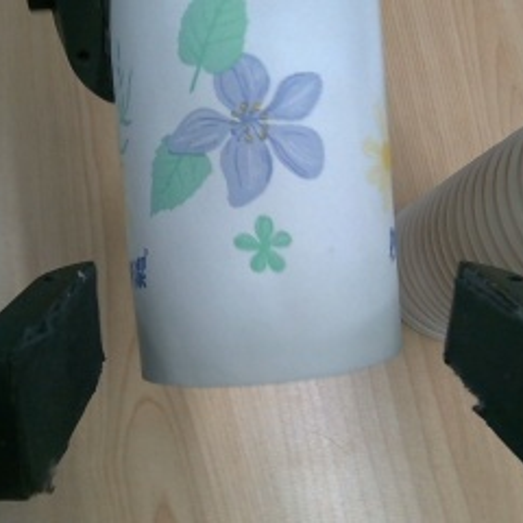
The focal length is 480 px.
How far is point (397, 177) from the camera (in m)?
0.251
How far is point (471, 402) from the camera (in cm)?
22.4
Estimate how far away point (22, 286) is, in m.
0.205
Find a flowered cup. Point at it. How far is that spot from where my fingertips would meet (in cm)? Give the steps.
Where the fingertips would meet: at (269, 288), depth ≈ 11.2 cm
Flowered cup: at (251, 92), depth ≈ 7.8 cm
Ahead = object depth − fingertip depth = 7.8 − 11.2 = -3.4 cm
Right of the fingertips ≈ -0.6 cm
Down from the fingertips ≈ -3.4 cm
Total distance = √(ahead² + right² + down²) = √((-3.4)² + (-0.6)² + (-3.4)²) = 4.8 cm
